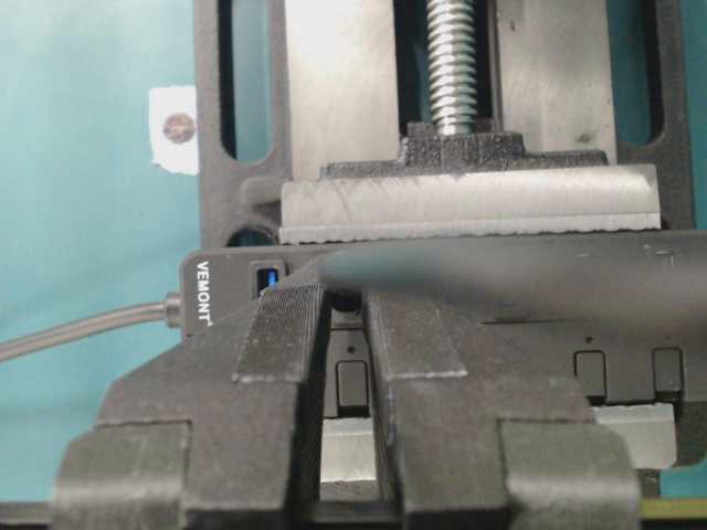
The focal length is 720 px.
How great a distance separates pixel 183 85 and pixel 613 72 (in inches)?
5.82

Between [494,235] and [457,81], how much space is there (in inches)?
1.82

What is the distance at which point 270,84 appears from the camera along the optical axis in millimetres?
247

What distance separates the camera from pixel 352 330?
18.8 cm

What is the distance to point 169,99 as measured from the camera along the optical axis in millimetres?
246

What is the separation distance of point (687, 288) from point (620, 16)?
112 millimetres

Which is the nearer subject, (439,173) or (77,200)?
(439,173)

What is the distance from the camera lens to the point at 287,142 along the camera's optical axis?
0.739 feet

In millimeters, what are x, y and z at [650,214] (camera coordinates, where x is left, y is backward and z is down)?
(-79, -188, -16)

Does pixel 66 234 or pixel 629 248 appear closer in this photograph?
pixel 629 248

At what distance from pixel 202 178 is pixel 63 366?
7.9 cm

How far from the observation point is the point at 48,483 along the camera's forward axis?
23.9cm

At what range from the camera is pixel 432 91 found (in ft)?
0.67

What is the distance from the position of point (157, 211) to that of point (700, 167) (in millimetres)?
185

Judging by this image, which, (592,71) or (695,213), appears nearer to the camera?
(592,71)

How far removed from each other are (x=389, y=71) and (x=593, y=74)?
0.202 feet

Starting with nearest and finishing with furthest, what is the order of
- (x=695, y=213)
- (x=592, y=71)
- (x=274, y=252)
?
(x=274, y=252)
(x=592, y=71)
(x=695, y=213)

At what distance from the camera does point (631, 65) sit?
0.809 ft

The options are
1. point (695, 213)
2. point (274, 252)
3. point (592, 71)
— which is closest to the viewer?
point (274, 252)

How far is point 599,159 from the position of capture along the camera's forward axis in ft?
0.63

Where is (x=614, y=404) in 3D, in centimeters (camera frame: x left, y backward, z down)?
(-7.0, -18.8, 3.4)

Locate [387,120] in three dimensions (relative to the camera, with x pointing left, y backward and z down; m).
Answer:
(-0.011, -0.216, -0.046)

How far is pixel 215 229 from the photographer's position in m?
0.23
